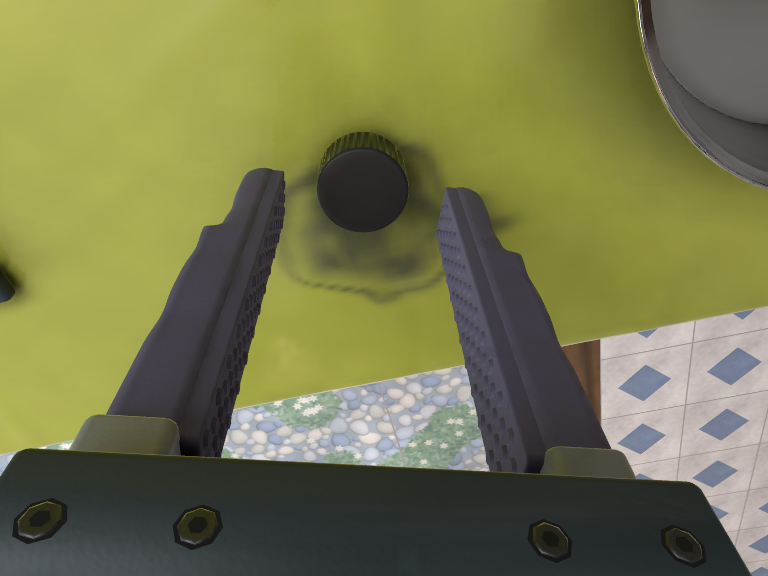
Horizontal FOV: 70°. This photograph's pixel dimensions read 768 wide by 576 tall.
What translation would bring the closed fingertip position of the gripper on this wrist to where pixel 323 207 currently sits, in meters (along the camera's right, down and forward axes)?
(-0.013, 0.000, 0.011)

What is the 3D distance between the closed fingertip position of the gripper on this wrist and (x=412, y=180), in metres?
0.03

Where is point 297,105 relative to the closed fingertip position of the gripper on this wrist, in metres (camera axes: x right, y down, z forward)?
(-0.022, -0.033, 0.009)

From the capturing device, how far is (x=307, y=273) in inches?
8.28

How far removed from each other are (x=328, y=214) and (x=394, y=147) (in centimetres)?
3.1

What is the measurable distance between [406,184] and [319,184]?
2.8 centimetres

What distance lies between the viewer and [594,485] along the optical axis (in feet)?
0.21

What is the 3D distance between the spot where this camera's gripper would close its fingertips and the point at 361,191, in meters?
0.01

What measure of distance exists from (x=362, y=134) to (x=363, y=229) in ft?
0.10

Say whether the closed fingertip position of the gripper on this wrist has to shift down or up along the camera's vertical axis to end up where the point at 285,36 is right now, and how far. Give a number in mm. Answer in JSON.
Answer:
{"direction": "up", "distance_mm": 50}

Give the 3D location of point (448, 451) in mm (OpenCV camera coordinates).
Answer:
(163, 413, 1373)

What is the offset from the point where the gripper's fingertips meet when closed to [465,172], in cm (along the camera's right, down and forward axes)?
(3.5, -1.4, 2.3)

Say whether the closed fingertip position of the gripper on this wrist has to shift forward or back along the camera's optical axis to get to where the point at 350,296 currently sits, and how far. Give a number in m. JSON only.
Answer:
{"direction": "forward", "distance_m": 0.051}

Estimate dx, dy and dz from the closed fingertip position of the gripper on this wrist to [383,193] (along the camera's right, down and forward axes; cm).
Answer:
(0.6, -0.5, 0.9)

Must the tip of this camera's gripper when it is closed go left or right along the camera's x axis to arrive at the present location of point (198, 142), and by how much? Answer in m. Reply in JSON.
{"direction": "left", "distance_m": 0.055}

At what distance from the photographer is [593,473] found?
0.254 ft

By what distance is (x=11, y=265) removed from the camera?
0.20 m

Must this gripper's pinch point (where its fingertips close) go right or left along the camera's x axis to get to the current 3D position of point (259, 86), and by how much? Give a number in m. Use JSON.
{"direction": "left", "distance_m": 0.033}

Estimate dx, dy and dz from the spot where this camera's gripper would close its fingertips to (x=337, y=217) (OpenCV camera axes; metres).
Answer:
(-0.009, 0.003, 0.013)

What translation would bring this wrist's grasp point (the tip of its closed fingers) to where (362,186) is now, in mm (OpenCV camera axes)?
(-1, -7, 7)
